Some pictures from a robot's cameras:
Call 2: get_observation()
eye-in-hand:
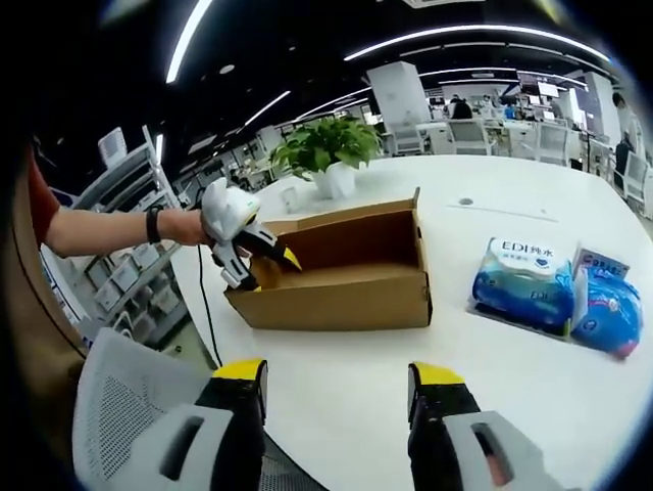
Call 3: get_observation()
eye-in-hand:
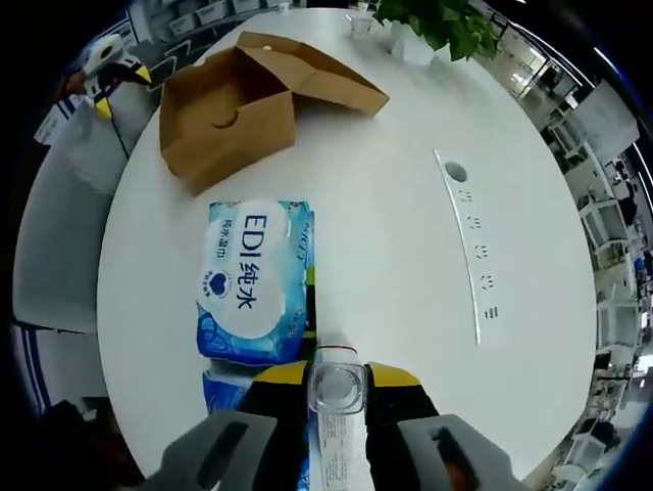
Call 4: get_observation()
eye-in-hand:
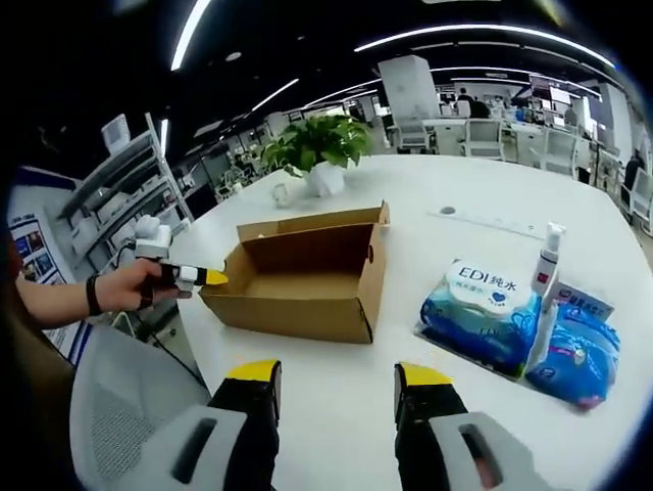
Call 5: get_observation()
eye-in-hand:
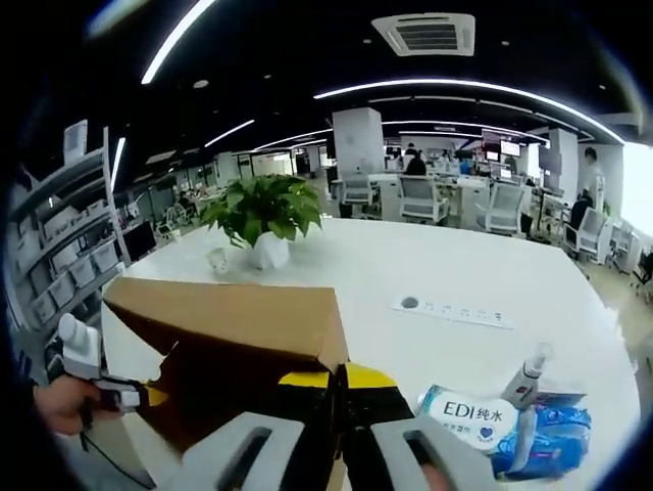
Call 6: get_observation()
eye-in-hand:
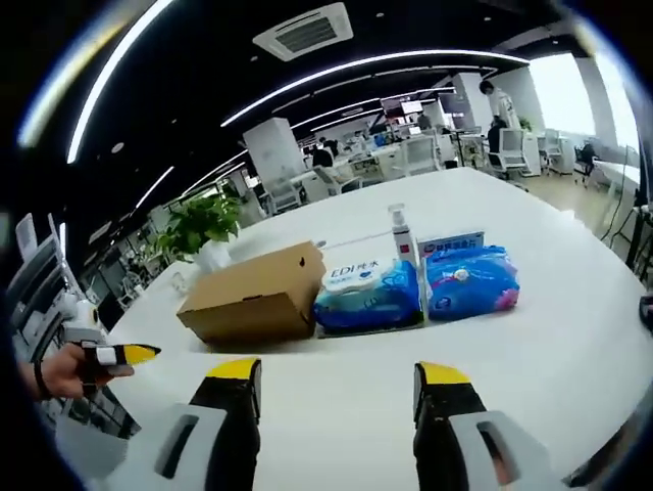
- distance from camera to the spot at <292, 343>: 0.317 meters
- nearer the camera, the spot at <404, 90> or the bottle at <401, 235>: the bottle at <401, 235>
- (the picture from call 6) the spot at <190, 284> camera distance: 0.769 meters
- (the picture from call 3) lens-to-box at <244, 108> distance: 0.160 meters
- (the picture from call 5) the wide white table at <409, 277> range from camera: 0.556 meters
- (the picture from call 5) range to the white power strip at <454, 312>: 0.408 meters
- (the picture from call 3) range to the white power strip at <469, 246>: 0.248 meters
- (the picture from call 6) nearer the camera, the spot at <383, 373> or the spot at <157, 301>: the spot at <383, 373>
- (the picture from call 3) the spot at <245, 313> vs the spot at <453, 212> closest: the spot at <245, 313>
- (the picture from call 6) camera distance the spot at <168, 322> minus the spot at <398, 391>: 0.349 meters
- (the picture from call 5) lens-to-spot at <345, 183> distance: 3.305 meters
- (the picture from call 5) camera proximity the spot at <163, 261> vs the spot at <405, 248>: the spot at <405, 248>
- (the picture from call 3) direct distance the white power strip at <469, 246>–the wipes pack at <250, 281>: 0.262 meters
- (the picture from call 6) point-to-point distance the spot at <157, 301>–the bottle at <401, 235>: 1.116 meters
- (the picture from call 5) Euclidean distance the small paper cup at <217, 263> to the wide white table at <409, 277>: 0.612 meters
